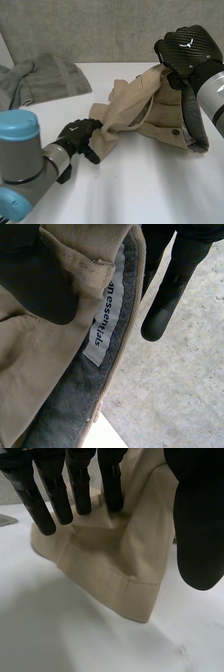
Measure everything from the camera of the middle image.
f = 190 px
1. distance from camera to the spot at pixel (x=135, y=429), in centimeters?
66.9
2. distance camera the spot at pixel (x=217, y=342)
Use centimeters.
62.6
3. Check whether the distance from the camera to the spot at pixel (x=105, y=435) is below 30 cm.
no
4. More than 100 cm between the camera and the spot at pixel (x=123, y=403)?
no
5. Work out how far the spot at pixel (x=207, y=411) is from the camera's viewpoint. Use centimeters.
61.6
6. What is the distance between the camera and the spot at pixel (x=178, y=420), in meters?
0.635
